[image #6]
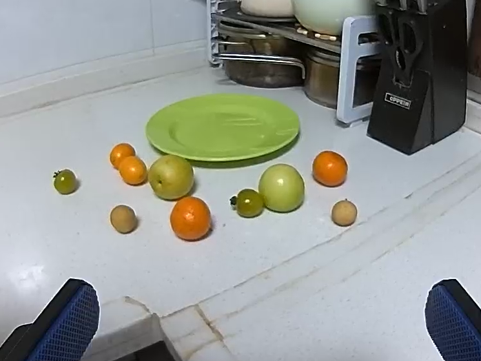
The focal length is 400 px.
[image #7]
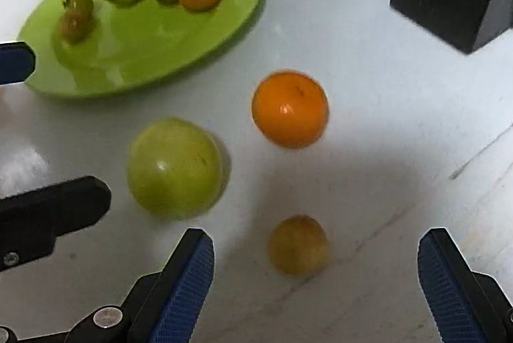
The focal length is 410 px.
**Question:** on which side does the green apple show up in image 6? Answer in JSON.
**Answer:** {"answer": "left"}

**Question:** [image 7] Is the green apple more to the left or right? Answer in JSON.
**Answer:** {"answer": "left"}

